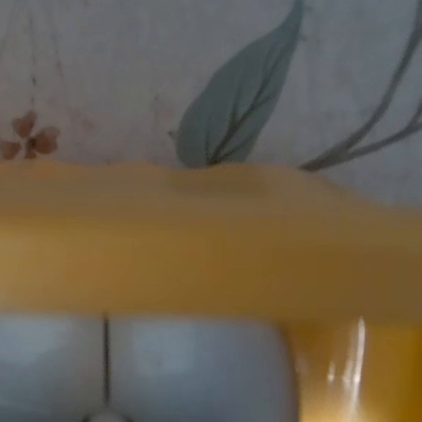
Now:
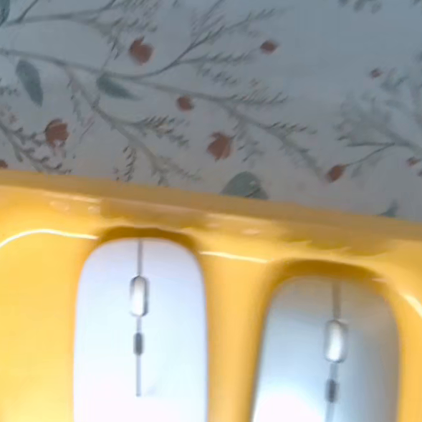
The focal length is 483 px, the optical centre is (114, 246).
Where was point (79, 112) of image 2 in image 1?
out of view
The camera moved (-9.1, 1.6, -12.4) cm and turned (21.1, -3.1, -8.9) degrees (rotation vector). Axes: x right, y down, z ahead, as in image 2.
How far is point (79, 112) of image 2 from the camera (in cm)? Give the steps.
In image 1: out of view, so can't triangulate
Depth ≈ 23.1 cm
